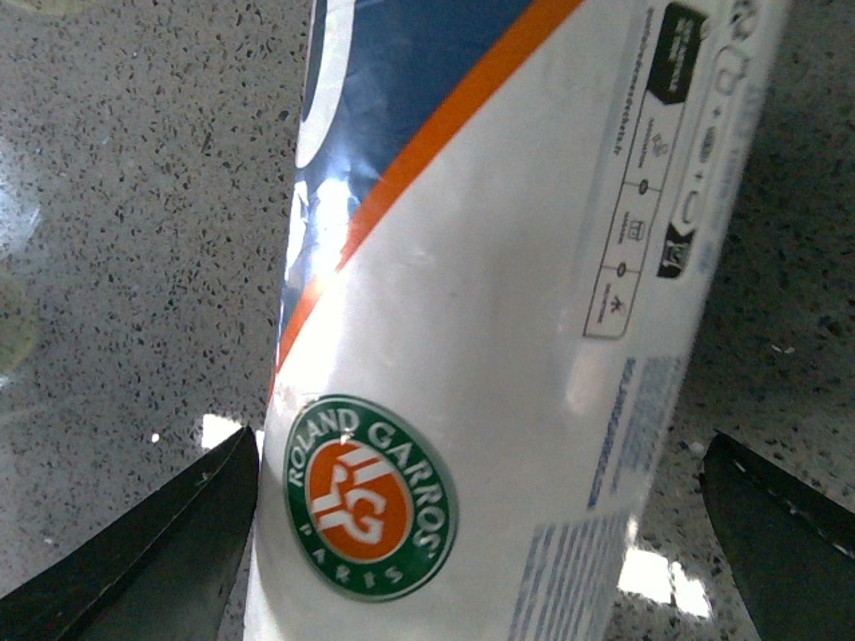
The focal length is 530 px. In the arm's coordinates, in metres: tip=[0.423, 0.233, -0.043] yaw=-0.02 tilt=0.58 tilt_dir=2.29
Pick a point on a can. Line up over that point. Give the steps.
Can: pixel (521, 267)
Going straight down, the gripper lands at: (469, 446)
Gap right in the picture: about 0.014 m
Gap up in the picture: about 0.033 m
Picture right, in the arm's axes = (cos(yaw), sin(yaw)) = (cos(-0.02), sin(-0.02)) = (1.000, -0.020)
Picture up, in the arm's axes = (-sin(yaw), cos(yaw)) = (0.020, 1.000)
Move = gap right * picture right + gap up * picture up = 0.014 * (1.000, -0.020) + 0.033 * (0.020, 1.000) = (0.015, 0.033) m
Goal = tip + move = (0.423, 0.233) + (0.015, 0.033) = (0.438, 0.266) m
Length of the move = sqrt(0.015^2 + 0.033^2) = 0.036 m
Already lined up (within 0.02 m)? 0.036 >= 0.02, so no
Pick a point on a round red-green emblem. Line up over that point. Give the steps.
Round red-green emblem: pixel (368, 498)
Going straight down, the gripper lands at: (469, 446)
Gap right in the picture: about -0.006 m
Gap up in the picture: about 0.000 m
Picture right, in the arm's axes = (cos(yaw), sin(yaw)) = (cos(-0.02), sin(-0.02)) = (1.000, -0.020)
Picture up, in the arm's axes = (-sin(yaw), cos(yaw)) = (0.020, 1.000)
Move = gap right * picture right + gap up * picture up = -0.006 * (1.000, -0.020) + 0.000 * (0.020, 1.000) = (-0.006, 0.000) m
Goal = tip + move = (0.423, 0.233) + (-0.006, 0.000) = (0.417, 0.233) m
Length of the move = sqrt((-0.006)^2 + 0.000^2) = 0.006 m
Already lined up (within 0.02 m)? 0.006 < 0.02, so yes
